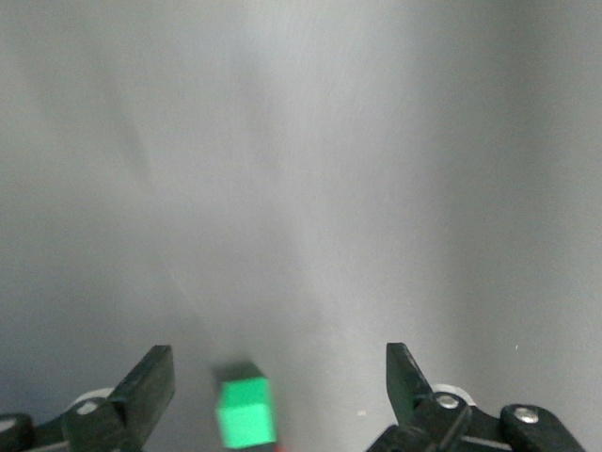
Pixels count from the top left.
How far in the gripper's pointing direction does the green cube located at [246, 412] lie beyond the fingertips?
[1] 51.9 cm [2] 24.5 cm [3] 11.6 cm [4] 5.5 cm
[3]

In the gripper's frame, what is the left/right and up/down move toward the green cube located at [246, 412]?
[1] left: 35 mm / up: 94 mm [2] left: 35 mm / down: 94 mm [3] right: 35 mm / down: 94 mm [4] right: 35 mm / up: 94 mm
[2]

